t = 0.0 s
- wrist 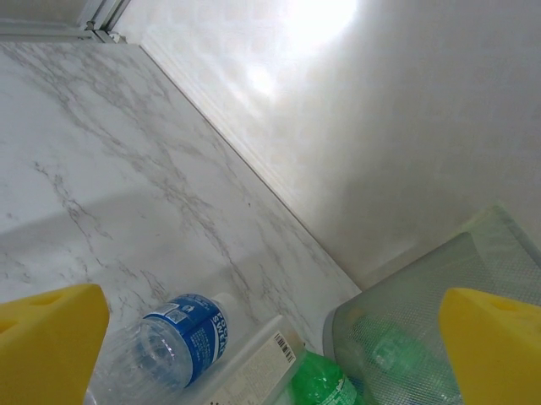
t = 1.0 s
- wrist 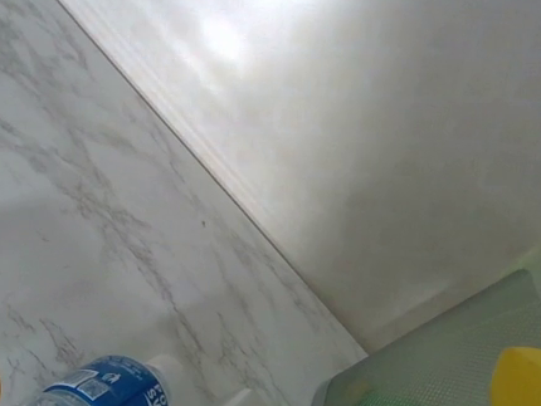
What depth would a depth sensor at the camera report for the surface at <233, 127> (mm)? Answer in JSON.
{"value_mm": 594}
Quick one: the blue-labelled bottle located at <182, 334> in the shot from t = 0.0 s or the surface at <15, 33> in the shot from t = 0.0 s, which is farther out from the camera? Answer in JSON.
{"value": "surface at <15, 33> in the shot from t = 0.0 s"}
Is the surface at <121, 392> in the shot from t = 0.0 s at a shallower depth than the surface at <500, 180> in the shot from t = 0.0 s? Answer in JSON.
{"value": true}
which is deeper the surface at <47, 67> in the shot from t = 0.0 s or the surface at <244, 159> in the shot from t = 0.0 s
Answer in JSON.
{"value": "surface at <244, 159> in the shot from t = 0.0 s"}
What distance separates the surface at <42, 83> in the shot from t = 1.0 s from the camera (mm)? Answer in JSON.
{"value_mm": 453}
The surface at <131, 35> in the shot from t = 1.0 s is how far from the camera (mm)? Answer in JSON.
{"value_mm": 573}
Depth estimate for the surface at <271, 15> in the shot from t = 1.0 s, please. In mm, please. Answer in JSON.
{"value_mm": 536}
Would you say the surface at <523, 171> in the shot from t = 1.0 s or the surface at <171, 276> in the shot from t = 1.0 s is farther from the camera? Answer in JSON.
{"value": "surface at <523, 171> in the shot from t = 1.0 s"}
